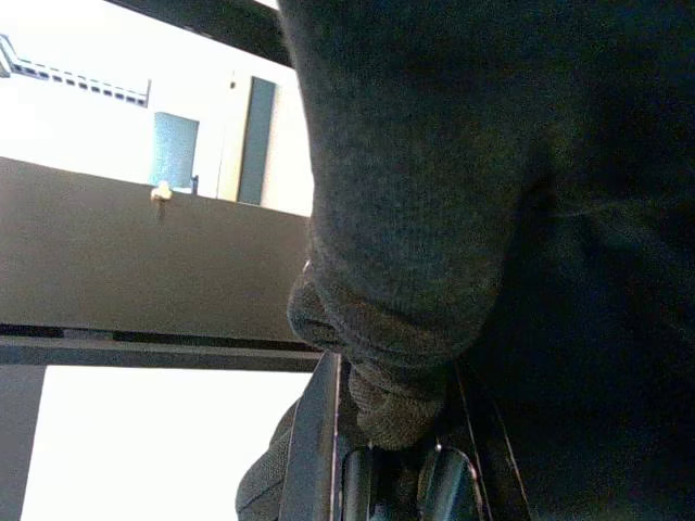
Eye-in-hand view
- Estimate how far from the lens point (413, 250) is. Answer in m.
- 0.057 m.
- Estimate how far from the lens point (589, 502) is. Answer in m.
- 0.087 m.
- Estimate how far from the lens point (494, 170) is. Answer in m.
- 0.058 m.
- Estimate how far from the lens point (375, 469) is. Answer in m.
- 0.067 m.
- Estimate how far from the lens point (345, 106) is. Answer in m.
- 0.055 m.
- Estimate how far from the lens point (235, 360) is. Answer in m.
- 0.834 m.
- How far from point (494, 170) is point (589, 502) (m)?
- 0.073 m.
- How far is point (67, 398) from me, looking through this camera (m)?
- 0.692 m.
